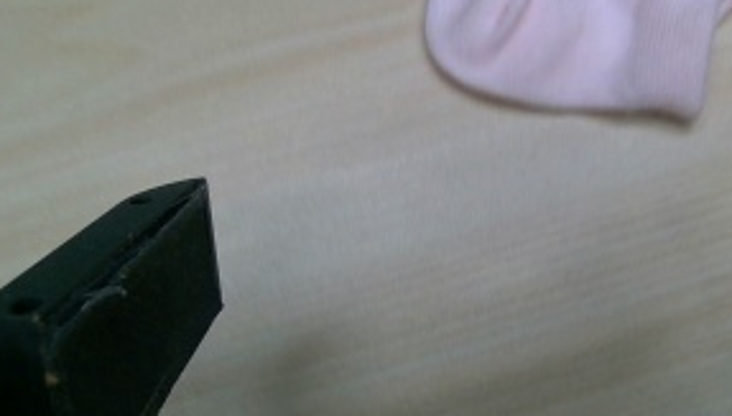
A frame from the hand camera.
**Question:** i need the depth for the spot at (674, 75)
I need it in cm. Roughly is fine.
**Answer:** Roughly 13 cm.

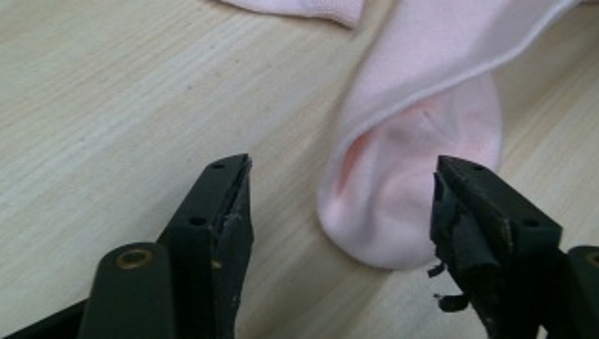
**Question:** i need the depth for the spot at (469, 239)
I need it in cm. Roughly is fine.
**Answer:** Roughly 8 cm.

